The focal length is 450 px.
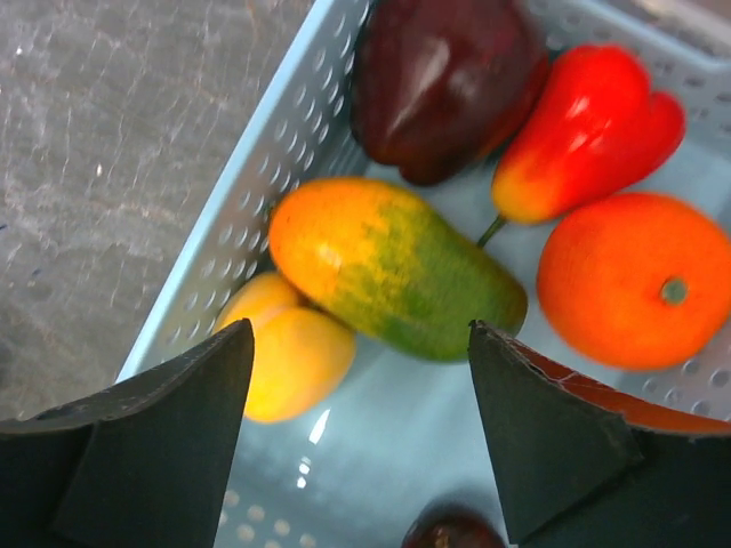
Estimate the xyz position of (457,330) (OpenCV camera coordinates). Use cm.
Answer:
(3.7, 2.2, 17.9)

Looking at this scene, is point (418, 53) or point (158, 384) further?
point (418, 53)

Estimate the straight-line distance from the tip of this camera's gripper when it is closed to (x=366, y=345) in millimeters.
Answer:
88

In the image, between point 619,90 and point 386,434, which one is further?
point 386,434

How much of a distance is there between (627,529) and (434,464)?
7.08 inches

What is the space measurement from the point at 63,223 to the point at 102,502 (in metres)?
0.230

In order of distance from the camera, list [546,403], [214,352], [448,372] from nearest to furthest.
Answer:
[546,403]
[214,352]
[448,372]

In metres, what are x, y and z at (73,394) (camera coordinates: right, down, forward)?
(-0.163, 0.067, 0.247)

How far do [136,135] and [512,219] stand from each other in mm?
203

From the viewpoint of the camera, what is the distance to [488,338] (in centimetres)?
12.7

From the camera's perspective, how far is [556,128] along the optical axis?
0.180 m

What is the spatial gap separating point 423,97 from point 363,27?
0.137ft

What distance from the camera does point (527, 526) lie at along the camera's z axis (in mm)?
97

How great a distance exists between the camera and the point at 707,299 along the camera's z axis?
16.9 cm

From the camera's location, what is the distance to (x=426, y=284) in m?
0.174

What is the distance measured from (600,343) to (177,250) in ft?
0.691

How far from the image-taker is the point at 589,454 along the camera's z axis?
7.0 cm

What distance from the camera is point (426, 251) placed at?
17.6cm

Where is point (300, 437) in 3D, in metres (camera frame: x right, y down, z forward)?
(-0.034, 0.087, 0.238)

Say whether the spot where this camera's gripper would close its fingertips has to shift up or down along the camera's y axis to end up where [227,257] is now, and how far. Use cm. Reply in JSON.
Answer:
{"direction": "up", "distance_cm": 2.4}

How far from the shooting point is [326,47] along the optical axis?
165 mm

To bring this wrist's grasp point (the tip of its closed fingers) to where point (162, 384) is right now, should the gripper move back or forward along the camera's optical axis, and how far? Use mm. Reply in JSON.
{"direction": "back", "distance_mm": 60}

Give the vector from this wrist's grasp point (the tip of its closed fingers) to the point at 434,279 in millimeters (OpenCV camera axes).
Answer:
(29, -15, 26)

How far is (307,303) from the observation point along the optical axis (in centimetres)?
19.2

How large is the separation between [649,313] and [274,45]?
0.219 meters

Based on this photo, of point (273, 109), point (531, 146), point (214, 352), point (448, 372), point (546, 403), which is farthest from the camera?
point (448, 372)
